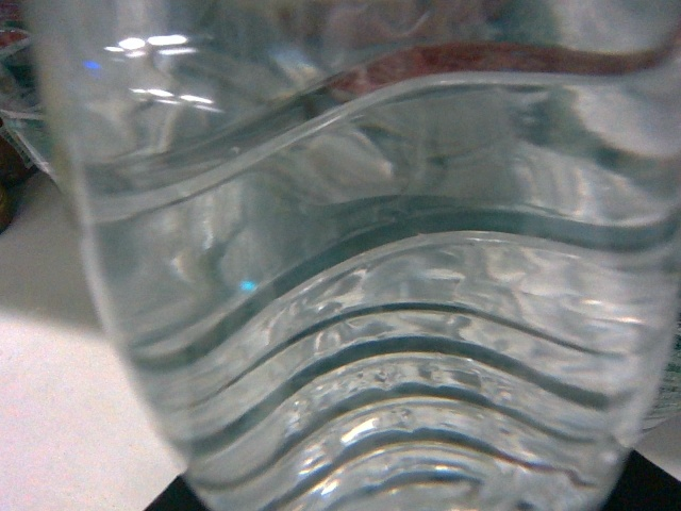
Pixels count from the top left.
Operator: Which one is closer up, the spot at pixel [616, 474] or the spot at pixel [38, 295]?
Robot: The spot at pixel [616, 474]
Operator: How far off is the spot at pixel [73, 413] from whoever took this picture?
Robot: 8.4 inches
Operator: Which one is more distant from the lens: the spot at pixel [268, 494] or the spot at pixel [94, 332]?
Robot: The spot at pixel [94, 332]
Operator: how far away is the spot at pixel [98, 330] from the camera in this shot
Robot: 9.6 inches
Operator: Estimate the real-world distance between the spot at pixel [73, 413] and the spot at pixel [616, 474].
Robot: 9.3 inches
